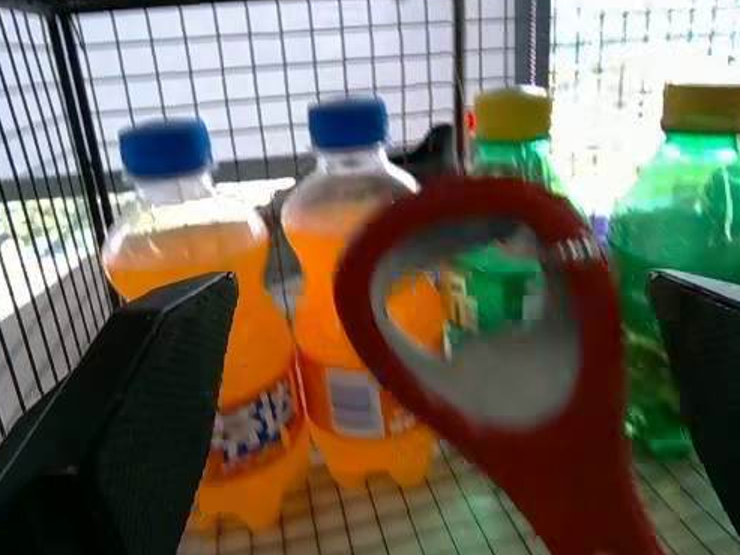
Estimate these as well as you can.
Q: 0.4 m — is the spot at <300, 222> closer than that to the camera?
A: yes
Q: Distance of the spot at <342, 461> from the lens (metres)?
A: roughly 0.244 m
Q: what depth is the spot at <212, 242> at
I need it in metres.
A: roughly 0.206 m
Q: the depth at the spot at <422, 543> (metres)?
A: roughly 0.230 m
